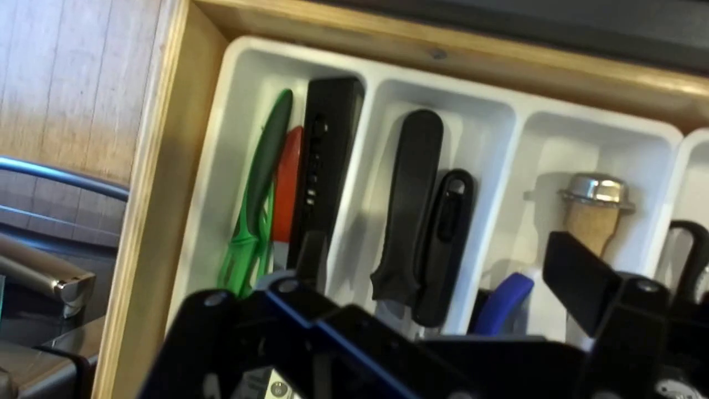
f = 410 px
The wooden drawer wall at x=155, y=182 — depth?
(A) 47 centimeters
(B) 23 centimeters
B
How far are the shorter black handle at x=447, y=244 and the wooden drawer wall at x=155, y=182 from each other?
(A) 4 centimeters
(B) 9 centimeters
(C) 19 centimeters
C
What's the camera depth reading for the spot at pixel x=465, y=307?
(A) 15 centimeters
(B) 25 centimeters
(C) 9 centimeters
B
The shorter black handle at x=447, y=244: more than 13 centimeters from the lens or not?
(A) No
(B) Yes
B
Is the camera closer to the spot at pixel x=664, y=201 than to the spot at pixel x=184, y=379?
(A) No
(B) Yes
A
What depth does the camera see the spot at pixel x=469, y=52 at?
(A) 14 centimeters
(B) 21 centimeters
B
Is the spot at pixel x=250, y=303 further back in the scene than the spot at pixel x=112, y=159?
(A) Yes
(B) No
B
